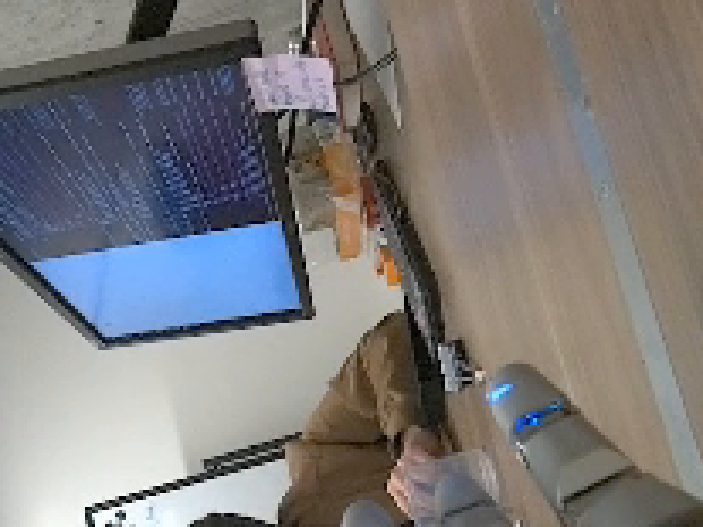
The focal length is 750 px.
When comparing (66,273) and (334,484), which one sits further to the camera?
(334,484)

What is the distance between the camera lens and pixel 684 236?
222 millimetres

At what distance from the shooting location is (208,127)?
74.6cm

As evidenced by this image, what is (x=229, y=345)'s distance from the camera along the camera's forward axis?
2.263 metres

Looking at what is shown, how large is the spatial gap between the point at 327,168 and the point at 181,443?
0.973 meters

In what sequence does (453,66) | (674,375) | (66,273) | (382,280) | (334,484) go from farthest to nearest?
(382,280) > (334,484) > (66,273) > (453,66) > (674,375)

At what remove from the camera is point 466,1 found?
386 millimetres

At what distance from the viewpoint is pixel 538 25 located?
0.302 metres

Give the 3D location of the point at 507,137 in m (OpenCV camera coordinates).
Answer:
(0.066, -0.047, 0.365)

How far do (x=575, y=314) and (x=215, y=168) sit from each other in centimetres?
54.7

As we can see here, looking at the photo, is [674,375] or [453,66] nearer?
[674,375]

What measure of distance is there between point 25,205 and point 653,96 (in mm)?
727

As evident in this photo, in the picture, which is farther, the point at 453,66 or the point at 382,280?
the point at 382,280

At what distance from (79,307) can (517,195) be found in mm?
818

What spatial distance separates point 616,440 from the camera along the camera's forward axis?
0.997 feet

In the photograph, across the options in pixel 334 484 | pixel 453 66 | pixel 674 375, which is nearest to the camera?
pixel 674 375

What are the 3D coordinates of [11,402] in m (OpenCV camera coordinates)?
(-1.071, 0.392, 2.218)

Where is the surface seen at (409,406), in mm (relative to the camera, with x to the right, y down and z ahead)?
(82, 198, 1131)

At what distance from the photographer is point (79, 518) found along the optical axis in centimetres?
211.6

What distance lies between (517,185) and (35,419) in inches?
85.49

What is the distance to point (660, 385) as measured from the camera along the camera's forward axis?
0.841ft

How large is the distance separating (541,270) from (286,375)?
6.317 ft

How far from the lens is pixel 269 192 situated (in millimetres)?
862
